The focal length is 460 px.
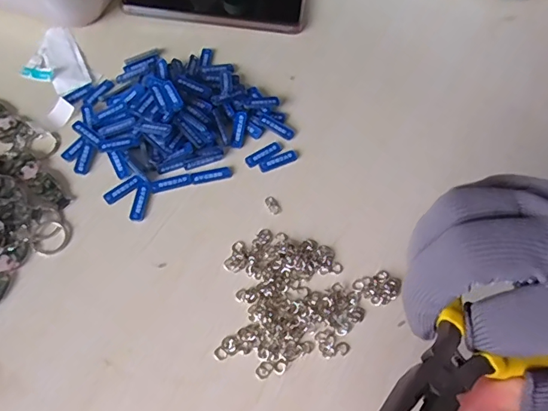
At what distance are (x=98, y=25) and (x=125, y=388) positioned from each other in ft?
1.042

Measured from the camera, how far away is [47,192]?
1.085 ft

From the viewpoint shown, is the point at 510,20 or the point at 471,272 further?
the point at 510,20

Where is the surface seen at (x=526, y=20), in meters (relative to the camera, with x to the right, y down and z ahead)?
(0.234, -0.172, 0.425)

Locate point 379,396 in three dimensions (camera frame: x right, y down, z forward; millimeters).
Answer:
(63, 114, 274)

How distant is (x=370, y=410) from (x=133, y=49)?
34.0 cm

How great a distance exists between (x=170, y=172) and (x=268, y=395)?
0.171 meters

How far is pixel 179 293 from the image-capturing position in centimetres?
30.4

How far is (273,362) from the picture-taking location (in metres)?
0.283

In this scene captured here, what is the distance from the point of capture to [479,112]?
387 mm

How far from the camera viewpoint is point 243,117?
359mm

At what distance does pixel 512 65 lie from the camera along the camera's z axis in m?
0.403

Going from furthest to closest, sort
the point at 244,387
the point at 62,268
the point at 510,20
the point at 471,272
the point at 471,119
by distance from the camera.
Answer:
the point at 510,20 → the point at 471,119 → the point at 62,268 → the point at 244,387 → the point at 471,272

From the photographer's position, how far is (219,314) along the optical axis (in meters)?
0.298

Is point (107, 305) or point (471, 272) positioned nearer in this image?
point (471, 272)

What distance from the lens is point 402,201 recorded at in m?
0.336

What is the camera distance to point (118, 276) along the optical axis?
30.8 centimetres

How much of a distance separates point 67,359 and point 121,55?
25.4 centimetres

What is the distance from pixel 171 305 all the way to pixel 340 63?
246 mm

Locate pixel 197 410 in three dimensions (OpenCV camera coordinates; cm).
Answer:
(-4.5, 12.1, 27.0)

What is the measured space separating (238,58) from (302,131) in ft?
0.307

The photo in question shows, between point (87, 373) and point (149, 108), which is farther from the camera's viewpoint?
point (149, 108)

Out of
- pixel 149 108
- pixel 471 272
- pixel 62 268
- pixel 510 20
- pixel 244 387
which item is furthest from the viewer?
pixel 510 20
